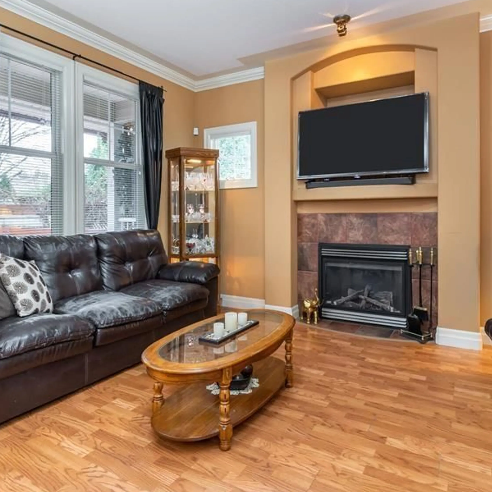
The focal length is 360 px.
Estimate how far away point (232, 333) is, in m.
2.197
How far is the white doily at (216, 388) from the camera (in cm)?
233.2
